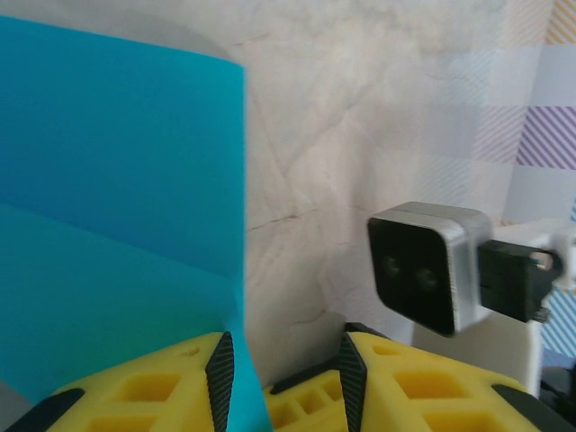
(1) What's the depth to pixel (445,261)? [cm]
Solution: 11.5 centimeters
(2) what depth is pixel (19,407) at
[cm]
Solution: 7.1 centimeters
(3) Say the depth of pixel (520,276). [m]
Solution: 0.105 meters
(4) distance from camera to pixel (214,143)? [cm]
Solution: 8.7 centimeters
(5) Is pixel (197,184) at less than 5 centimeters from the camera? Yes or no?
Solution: no
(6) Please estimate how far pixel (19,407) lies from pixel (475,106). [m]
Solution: 0.316 meters
